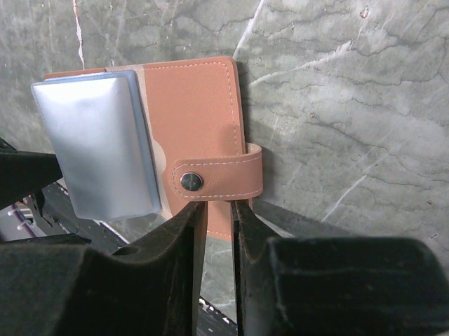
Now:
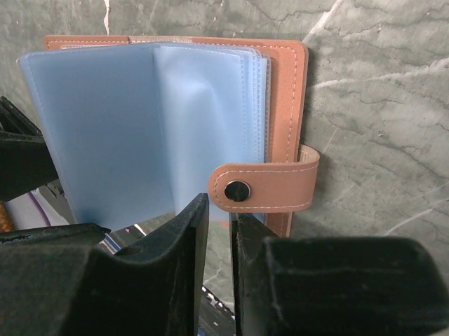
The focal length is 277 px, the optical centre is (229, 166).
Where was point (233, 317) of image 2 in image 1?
[226, 319]
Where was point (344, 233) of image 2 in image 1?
[302, 212]
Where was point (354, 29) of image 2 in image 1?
[274, 29]
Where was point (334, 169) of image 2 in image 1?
[283, 153]
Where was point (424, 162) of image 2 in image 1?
[350, 133]
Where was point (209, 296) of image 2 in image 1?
[200, 301]
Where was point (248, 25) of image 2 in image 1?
[194, 39]
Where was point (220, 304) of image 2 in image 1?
[211, 308]
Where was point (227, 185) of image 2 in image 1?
[182, 177]
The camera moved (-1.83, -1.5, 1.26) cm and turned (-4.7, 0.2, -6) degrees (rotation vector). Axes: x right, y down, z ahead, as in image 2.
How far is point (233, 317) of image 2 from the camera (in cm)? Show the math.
Match in image 1: (226, 319)
Lens distortion: small
Without the rotation = (226, 319) rotated by (4.7, -0.2, 6) degrees = (211, 289)
Disparity in y = 289 - 317 = -28 px
Pixels from centre = 289 - 166 = 123 px
Depth = (focal length * move down - pixels from centre * move ahead) / disparity = (277 * (-1.5) - 123 * 1.26) / (-28) = (-415.5 - 154.98) / (-28) = -570.48 / (-28) = 20.4 cm
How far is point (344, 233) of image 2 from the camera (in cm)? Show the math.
Match in image 1: (302, 212)
Lens distortion: small
Without the rotation = (302, 212) rotated by (4.7, -0.2, 6) degrees = (296, 196)
Disparity in x = 296 - 344 = -48 px
Pixels from centre = 296 - 229 = 67 px
Depth = (focal length * move right - pixels from centre * move ahead) / disparity = (277 * (-1.83) - 67 * 1.26) / (-48) = (-506.91 - 84.42) / (-48) = -591.33 / (-48) = 12.3 cm
